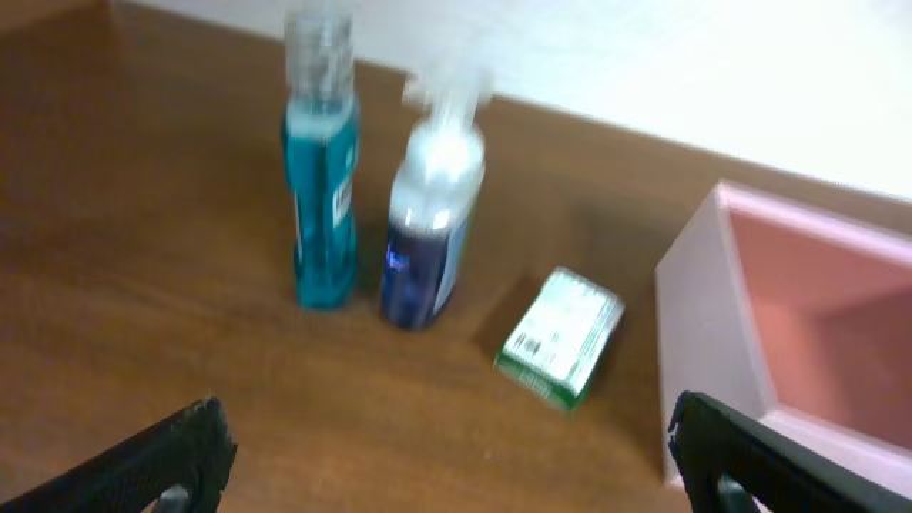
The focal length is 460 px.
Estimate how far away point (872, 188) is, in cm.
58.2
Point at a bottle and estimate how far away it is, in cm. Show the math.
Pixel: (321, 111)
Edges: (284, 158), (356, 158)
Span in the image = 356 - 284 = 72 px
Actual span ≈ 3.7 cm
Depth = focal length × actual span / span in the image = 460 × 3.7 / 72 = 23.6 cm
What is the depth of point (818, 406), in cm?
31.6
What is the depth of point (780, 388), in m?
0.323
